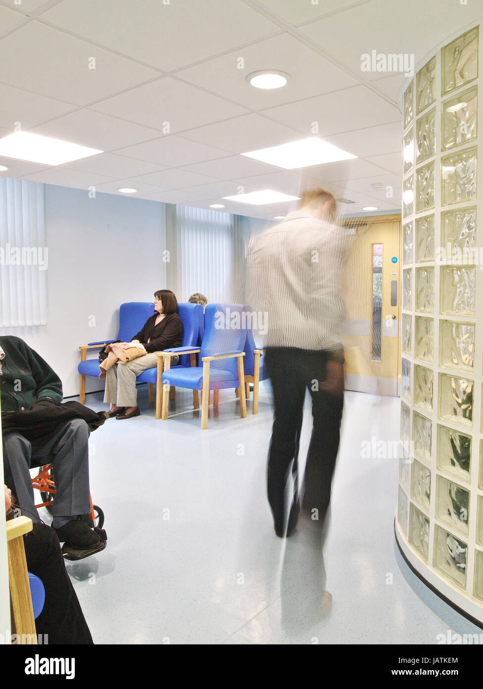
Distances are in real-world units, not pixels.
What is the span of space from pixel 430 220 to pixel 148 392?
4.54 meters

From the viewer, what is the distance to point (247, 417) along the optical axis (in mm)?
5098

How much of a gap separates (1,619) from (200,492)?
2.33 metres

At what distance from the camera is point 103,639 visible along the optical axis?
1.79 m

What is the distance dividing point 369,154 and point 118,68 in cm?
209

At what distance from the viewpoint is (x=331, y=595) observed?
204 centimetres

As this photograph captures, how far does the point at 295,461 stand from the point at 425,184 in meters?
1.33

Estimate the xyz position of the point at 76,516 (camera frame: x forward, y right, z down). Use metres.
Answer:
(2.31, -0.77, 0.80)

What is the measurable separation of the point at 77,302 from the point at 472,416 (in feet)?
16.5

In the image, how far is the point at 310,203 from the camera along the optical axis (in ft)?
6.57

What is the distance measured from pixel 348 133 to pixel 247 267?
66.3 inches

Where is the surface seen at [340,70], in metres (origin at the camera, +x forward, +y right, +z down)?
(2.32, 0.46, -1.28)

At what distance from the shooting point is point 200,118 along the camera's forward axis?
2982 millimetres

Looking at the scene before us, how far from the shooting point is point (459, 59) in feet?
6.19

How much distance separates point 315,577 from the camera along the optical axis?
2.19 meters

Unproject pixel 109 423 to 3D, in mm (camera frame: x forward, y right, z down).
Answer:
(4820, -1283, 766)

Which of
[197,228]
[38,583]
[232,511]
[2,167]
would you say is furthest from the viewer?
[197,228]

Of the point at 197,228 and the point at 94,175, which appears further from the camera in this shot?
the point at 197,228

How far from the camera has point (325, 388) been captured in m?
2.04

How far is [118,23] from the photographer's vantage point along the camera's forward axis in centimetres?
193

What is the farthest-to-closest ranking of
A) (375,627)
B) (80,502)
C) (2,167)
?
1. (2,167)
2. (80,502)
3. (375,627)

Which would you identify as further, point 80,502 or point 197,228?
point 197,228

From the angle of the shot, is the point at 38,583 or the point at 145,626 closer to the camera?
the point at 38,583
